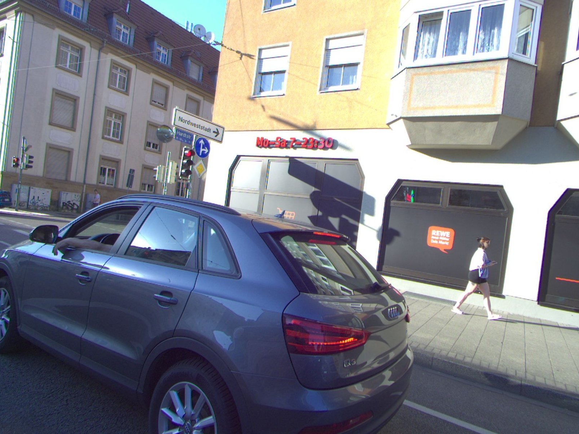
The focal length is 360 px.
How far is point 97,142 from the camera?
26.2m

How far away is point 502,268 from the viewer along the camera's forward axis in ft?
25.9

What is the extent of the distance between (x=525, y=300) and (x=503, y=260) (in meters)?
0.93

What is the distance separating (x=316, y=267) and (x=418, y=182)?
6.90 metres

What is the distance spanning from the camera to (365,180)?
9687mm

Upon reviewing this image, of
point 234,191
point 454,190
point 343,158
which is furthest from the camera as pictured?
point 234,191

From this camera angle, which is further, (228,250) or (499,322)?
(499,322)

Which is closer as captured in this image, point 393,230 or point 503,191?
point 503,191

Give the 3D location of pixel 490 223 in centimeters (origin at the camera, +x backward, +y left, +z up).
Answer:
(-810, -471, -14)

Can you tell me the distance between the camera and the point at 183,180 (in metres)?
32.8

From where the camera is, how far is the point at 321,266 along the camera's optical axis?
105 inches

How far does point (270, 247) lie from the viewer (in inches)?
83.7

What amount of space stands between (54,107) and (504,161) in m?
26.2

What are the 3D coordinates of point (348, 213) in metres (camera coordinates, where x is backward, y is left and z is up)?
(-10.01, -1.67, 0.10)

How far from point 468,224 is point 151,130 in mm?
27127

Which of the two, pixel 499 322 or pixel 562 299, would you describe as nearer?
pixel 499 322

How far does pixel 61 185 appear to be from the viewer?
24413mm

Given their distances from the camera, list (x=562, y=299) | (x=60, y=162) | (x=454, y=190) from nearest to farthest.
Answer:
(x=562, y=299)
(x=454, y=190)
(x=60, y=162)

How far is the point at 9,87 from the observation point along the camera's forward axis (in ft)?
73.1

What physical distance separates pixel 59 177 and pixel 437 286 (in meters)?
25.1

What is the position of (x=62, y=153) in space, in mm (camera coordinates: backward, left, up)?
(-24565, 15008, 4043)

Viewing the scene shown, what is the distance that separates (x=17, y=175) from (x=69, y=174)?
292cm

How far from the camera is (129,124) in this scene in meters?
27.9
